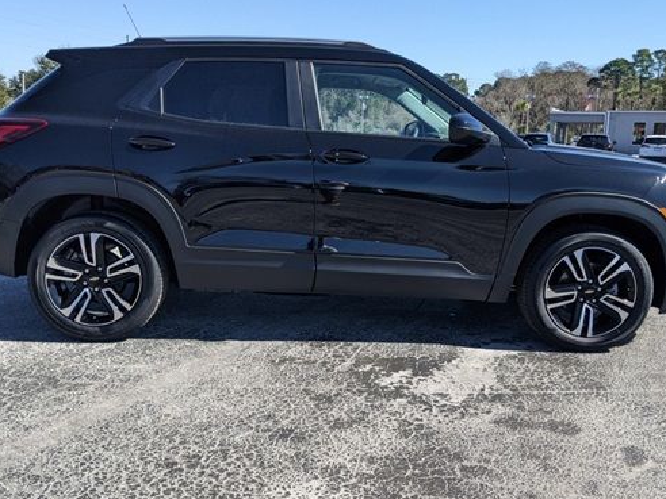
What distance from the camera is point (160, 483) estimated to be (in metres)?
2.53

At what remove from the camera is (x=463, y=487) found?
2487 mm

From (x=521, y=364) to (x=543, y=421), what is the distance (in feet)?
2.36

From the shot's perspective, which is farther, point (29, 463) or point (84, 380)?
point (84, 380)

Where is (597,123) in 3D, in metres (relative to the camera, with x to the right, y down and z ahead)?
(25.11, -11.94, 56.94)

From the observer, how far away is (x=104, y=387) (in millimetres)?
3379

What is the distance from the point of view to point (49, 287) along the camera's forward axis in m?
3.95

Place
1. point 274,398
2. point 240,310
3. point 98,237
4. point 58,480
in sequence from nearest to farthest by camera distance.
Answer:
point 58,480
point 274,398
point 98,237
point 240,310

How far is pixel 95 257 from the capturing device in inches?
155

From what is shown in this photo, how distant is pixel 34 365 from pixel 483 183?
112 inches

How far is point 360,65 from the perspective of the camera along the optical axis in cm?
382

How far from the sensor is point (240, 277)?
3861 mm

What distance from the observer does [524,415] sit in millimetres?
3059

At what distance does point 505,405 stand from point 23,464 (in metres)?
2.24

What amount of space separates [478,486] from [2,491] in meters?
1.88

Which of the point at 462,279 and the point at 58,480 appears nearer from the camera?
the point at 58,480

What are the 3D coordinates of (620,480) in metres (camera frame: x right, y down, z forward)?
(1.19, 0.95, 2.51)

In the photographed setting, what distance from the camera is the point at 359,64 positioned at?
3.81 meters

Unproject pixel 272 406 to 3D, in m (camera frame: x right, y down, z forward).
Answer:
(-0.30, 0.79, 3.15)

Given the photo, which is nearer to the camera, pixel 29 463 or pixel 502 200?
pixel 29 463

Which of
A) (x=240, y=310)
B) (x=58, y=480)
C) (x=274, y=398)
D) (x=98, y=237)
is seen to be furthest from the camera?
(x=240, y=310)

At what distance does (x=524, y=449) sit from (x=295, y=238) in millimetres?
1767

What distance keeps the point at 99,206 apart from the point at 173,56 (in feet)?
3.50
